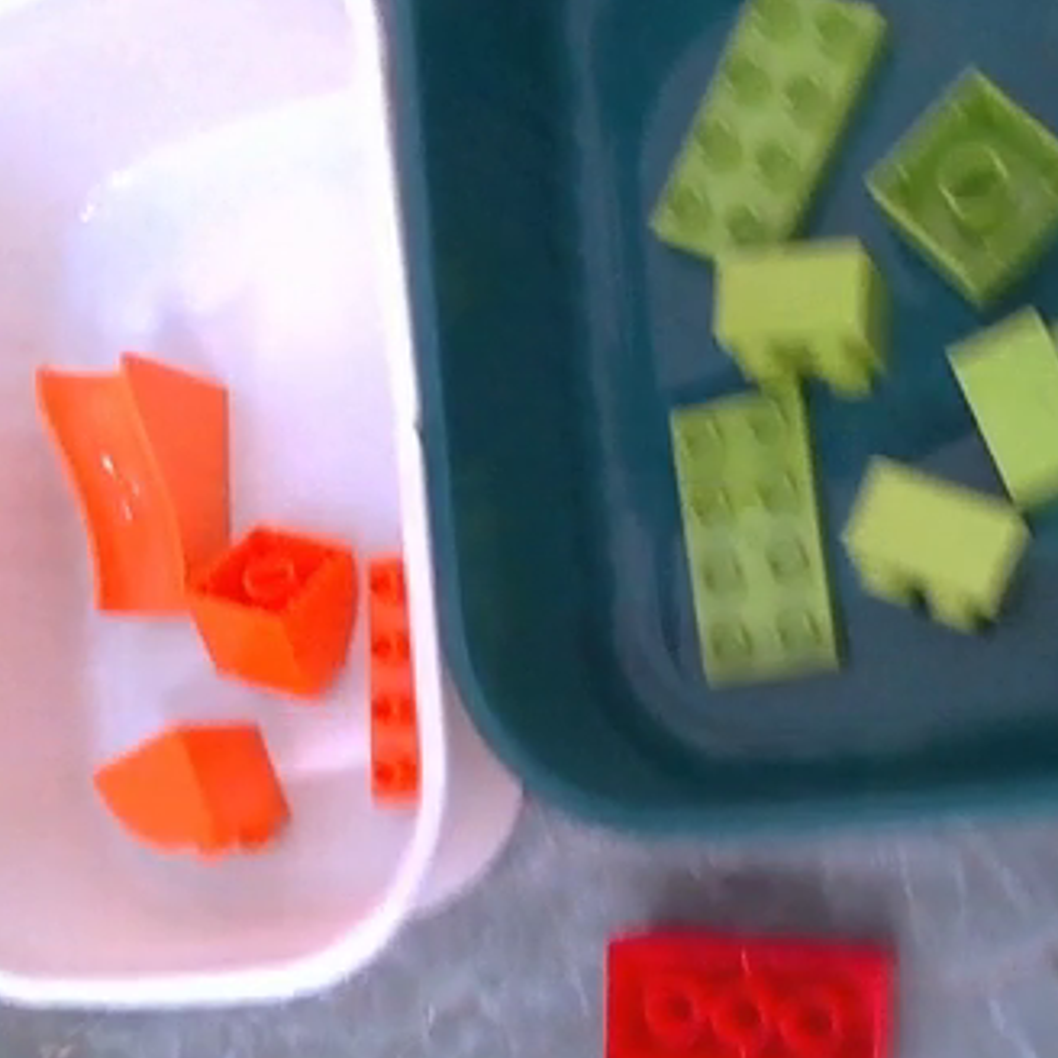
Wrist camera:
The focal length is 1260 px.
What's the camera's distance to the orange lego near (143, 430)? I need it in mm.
326 mm
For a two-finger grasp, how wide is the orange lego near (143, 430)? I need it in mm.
40 mm
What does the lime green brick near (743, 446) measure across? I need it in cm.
3 cm
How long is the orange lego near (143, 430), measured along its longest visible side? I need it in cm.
7 cm
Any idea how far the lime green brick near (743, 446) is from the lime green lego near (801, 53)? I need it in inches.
4 in
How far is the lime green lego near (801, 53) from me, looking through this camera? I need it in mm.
287 mm
